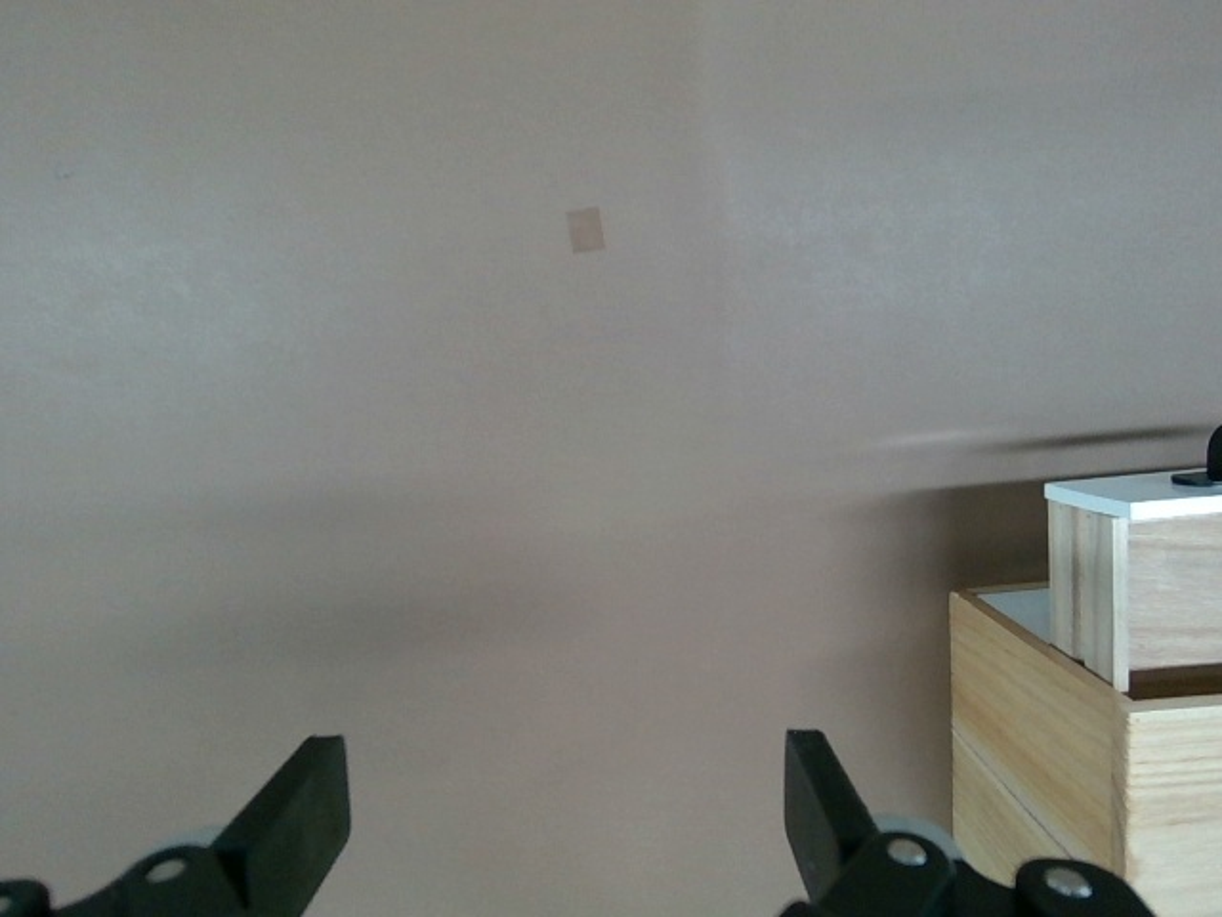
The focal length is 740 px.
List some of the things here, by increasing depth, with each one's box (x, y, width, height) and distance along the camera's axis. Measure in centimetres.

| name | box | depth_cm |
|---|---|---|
| light wooden box | [951, 588, 271, 329] | 43.8 |
| light wooden box | [1044, 472, 178, 220] | 46.1 |
| small beige square sticker | [567, 206, 38, 48] | 52.7 |

